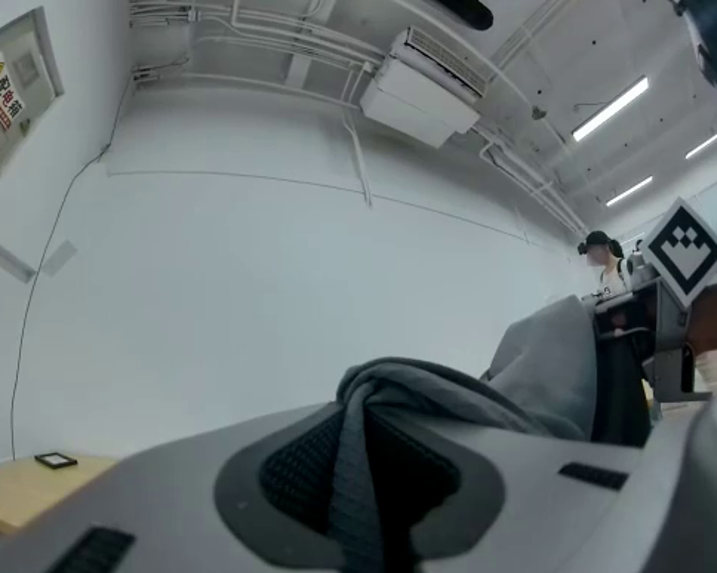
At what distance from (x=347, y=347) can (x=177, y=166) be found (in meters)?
1.40

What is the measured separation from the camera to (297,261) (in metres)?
1.12

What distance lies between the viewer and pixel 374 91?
147.1cm

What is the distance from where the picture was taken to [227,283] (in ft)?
3.05

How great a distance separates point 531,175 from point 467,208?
147.4 centimetres

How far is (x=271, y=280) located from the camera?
103.1cm

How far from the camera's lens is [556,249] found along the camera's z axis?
11.170ft

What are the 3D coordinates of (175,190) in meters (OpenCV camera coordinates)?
(-0.971, -0.525, 0.937)

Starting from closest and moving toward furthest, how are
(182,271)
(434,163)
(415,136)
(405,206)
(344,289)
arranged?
(182,271) → (344,289) → (405,206) → (415,136) → (434,163)

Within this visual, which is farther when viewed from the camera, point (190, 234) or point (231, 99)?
point (231, 99)

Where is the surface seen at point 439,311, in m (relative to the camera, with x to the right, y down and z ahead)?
(0.542, 0.167, 1.448)

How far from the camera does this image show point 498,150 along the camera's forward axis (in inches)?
85.11

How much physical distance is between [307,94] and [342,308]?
1.76 meters

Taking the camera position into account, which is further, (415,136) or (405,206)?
(415,136)

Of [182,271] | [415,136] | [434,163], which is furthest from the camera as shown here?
[434,163]

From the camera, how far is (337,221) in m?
1.32

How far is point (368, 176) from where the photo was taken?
62.59 inches

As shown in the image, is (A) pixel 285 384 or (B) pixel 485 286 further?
(B) pixel 485 286

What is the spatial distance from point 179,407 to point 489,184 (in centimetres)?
380.3

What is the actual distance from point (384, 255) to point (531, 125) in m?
3.49

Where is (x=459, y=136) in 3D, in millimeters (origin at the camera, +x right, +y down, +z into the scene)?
(1248, -1835, 2332)

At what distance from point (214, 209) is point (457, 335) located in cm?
167.1

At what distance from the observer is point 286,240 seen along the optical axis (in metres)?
1.14
